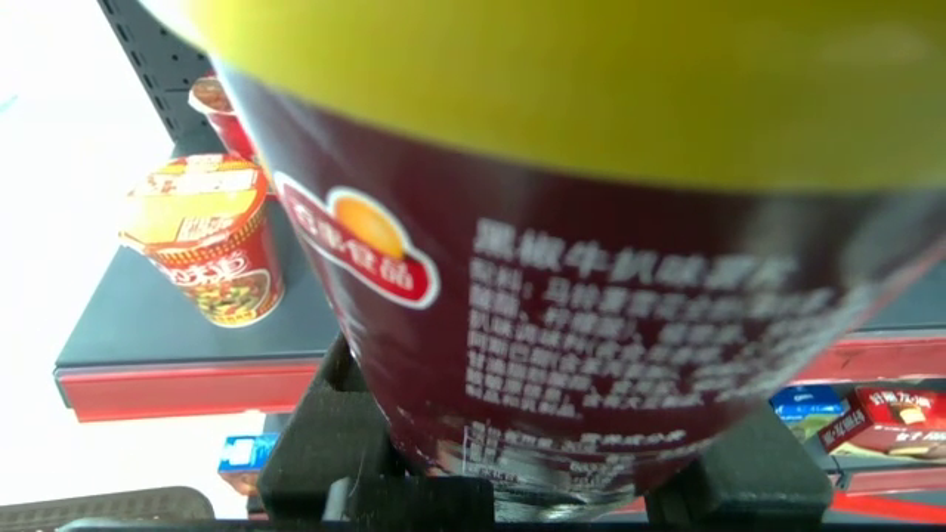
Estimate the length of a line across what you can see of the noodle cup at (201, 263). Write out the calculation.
Real size ≈ 11.1 cm
Endpoints: (185, 158), (211, 320)
Apparent size = √((211 − 185)² + (320 − 158)²) = 164 px
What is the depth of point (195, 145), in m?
0.51
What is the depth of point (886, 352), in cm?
39.0
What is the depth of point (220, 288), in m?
0.32
